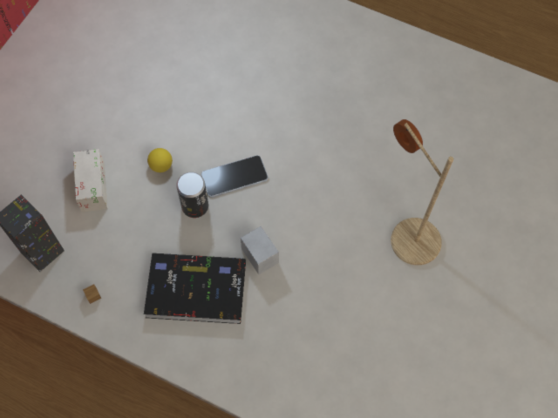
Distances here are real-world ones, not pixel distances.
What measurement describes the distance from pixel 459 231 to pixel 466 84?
42.6 cm

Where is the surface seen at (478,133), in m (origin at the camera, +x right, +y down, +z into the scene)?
(0.508, -0.192, 2.046)

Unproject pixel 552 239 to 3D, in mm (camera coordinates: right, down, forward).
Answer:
(655, 72, 1924)

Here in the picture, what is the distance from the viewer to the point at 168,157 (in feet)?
6.41

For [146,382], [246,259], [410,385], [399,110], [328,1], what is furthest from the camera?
[146,382]

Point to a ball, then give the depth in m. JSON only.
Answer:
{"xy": [159, 160], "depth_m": 1.942}

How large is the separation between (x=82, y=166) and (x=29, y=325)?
97.3 cm

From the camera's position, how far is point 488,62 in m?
2.14

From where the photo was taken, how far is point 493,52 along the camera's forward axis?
3.16m

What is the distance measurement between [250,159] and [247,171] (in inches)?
1.29

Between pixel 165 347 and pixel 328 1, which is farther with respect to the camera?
pixel 328 1

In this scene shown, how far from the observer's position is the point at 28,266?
6.185ft

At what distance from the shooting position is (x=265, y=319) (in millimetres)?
1835

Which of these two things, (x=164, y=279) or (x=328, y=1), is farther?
(x=328, y=1)

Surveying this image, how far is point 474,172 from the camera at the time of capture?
199.8 cm

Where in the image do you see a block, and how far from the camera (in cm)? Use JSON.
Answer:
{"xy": [260, 250], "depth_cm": 183.1}

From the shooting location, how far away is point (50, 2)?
7.260ft

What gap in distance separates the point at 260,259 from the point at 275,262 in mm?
63

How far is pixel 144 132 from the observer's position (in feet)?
6.69
